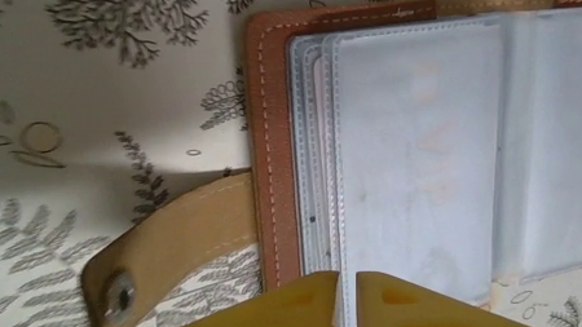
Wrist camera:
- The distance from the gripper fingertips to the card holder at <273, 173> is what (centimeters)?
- I'd put it at 4.7 cm.
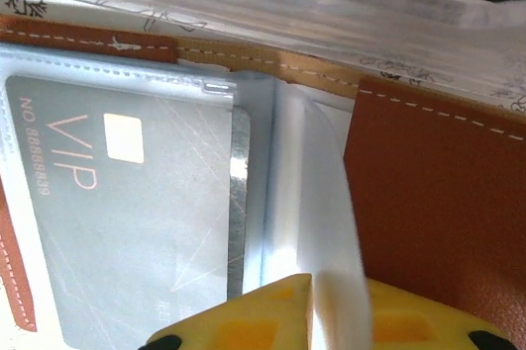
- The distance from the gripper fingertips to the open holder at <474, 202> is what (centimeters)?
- I'd put it at 4.1 cm.
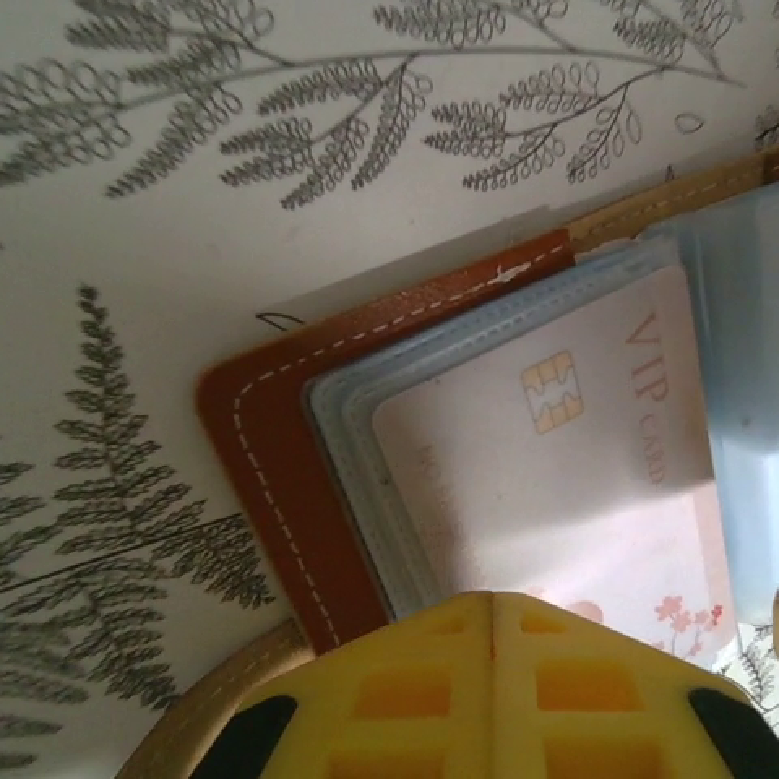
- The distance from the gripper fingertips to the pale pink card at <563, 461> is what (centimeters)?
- I'd put it at 2.6 cm.
